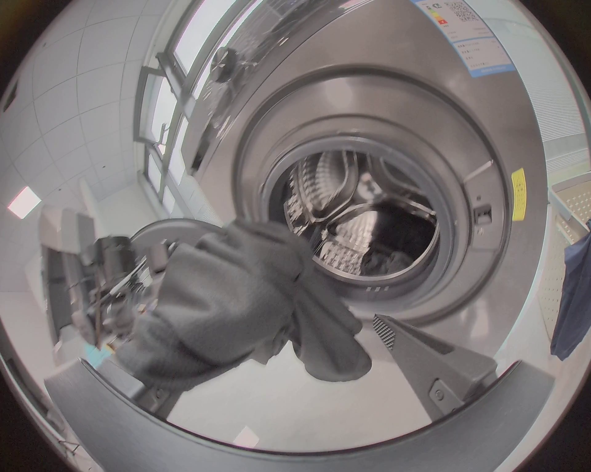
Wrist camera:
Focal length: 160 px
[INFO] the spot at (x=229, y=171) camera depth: 27 centimetres.
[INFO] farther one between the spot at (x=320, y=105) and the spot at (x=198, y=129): The spot at (x=198, y=129).
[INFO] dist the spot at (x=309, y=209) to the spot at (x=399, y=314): 45 centimetres.
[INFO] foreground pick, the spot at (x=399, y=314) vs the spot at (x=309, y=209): The spot at (x=399, y=314).
